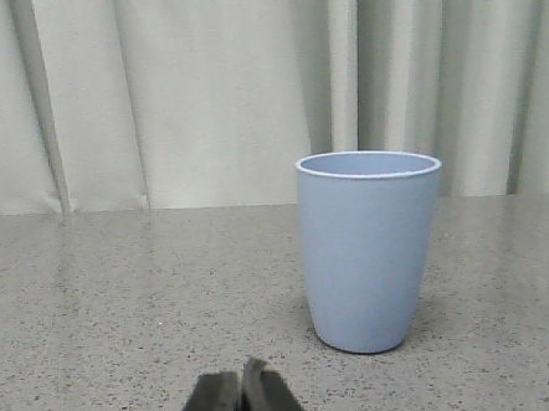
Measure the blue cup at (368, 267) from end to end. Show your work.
Real size ≈ 12.1 cm
Edge pixels: (368, 152), (368, 352)
Size in pixels = 352 - 152 = 200 px
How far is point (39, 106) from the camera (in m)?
0.648
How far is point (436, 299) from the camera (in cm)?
42.2
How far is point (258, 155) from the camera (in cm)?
67.7
